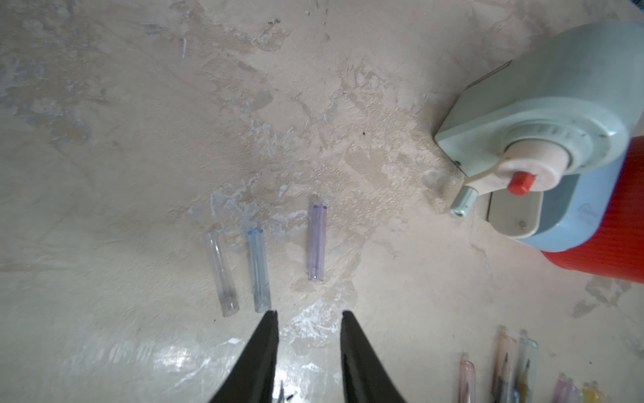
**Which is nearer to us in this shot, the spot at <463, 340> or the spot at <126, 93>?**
the spot at <126, 93>

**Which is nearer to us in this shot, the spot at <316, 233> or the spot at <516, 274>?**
the spot at <316, 233>

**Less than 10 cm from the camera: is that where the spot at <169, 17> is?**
no

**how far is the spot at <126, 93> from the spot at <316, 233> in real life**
14.0 cm

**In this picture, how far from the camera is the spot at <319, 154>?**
15.8 cm

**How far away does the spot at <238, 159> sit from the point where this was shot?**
14.6 cm

